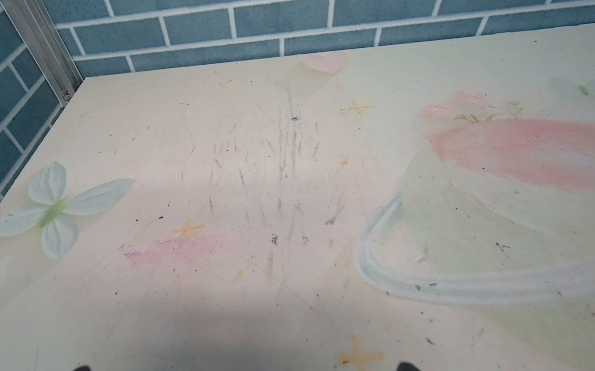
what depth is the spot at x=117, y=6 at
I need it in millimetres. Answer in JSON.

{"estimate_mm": 335}

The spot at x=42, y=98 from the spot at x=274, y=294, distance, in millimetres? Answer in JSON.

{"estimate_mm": 410}

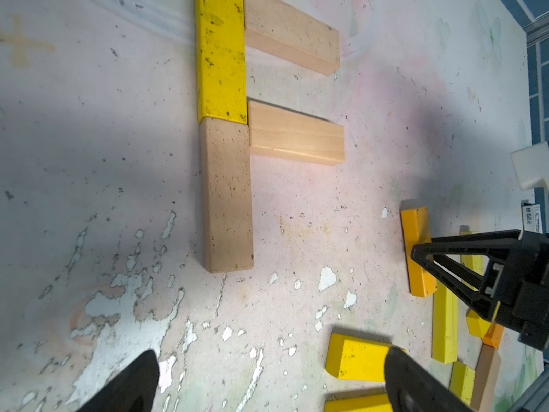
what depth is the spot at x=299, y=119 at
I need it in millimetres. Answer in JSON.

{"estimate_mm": 177}

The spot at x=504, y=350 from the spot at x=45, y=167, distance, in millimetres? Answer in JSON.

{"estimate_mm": 626}

